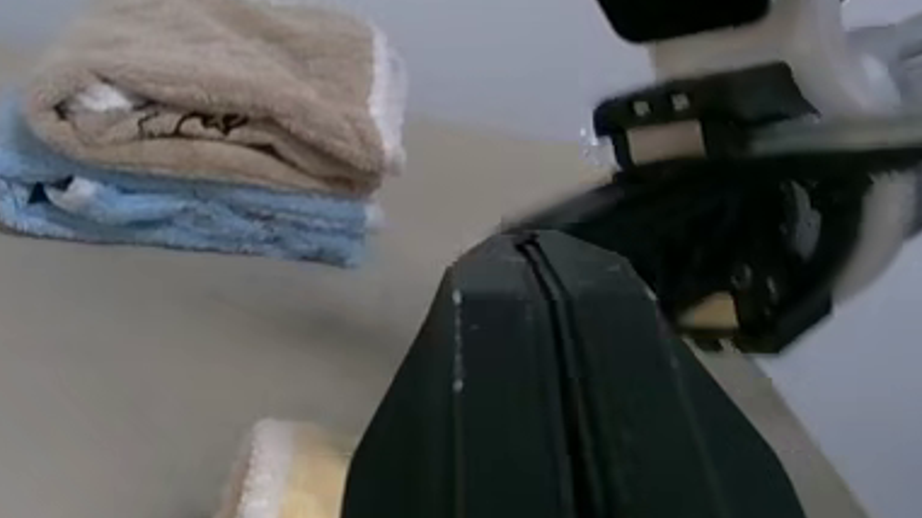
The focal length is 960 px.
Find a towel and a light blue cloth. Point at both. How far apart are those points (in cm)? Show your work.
Towel: at (177, 76), depth ≈ 37.1 cm
Light blue cloth: at (129, 209), depth ≈ 38.3 cm
Gap across the image ≈ 5.6 cm
Depth gap = 38.3 - 37.1 = 1.2 cm
Straight-line distance = sqrt(gap across the image^2 + depth gap^2) = sqrt(5.6^2 + 1.2^2) = 5.7 cm
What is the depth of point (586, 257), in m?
0.085
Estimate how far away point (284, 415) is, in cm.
31.6
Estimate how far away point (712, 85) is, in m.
0.208
